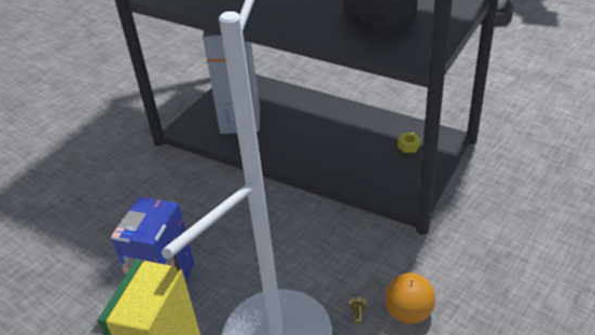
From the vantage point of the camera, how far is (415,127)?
44.60 inches

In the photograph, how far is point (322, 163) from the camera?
42.42 inches

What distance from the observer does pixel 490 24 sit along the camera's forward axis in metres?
0.961

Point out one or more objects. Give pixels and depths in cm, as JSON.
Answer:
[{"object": "bolt", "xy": [357, 308], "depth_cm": 85.4}, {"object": "sponge", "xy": [151, 327], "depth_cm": 48.9}, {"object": "nut", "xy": [409, 142], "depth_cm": 107.6}]

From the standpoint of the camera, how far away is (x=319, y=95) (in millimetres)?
1223

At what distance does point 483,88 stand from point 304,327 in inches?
19.17

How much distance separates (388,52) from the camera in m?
0.846

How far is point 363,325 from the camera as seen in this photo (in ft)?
2.797

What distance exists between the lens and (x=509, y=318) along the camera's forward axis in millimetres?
843

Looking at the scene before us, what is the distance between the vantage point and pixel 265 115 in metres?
1.185

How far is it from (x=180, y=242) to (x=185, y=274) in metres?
0.428

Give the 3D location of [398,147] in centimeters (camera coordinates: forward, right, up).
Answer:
(109.5, 17.1, 3.5)

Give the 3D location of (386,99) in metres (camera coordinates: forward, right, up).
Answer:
(1.229, 0.169, 0.129)

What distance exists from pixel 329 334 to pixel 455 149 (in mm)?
417
